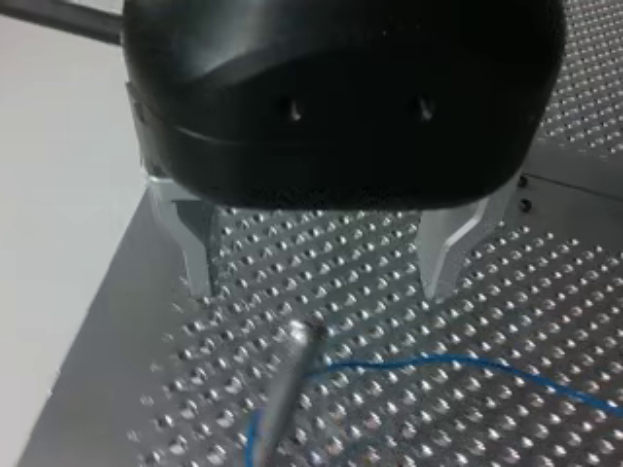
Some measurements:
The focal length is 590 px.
Question: Along the viewing direction, how far away is the spot at x=254, y=327? Report lengths in centimeters. Answer in JSON.
Answer: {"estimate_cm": 35}

Question: Tell me which of the spot at x=462, y=320 and the upright post at x=289, y=380 sits nearer to the lens. Answer in JSON.
Answer: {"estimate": "upright post at x=289, y=380"}

Question: Do you think the spot at x=608, y=296 or the spot at x=610, y=419 is closer to the camera? Answer in JSON.
Answer: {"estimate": "spot at x=610, y=419"}

Question: Compute the depth of the spot at x=538, y=318 in camera coordinates. Report lengths in centimeters. Answer in JSON.
Answer: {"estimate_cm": 41}

Question: Could you tell me how far apart the spot at x=608, y=296 and the upright post at x=289, y=380 really are? Report lengths in centimeters. Answer in JSON.
Answer: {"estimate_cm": 33}

Question: Say the depth of the spot at x=90, y=320. Report lengths in centimeters. Answer in JSON.
Answer: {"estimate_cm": 33}

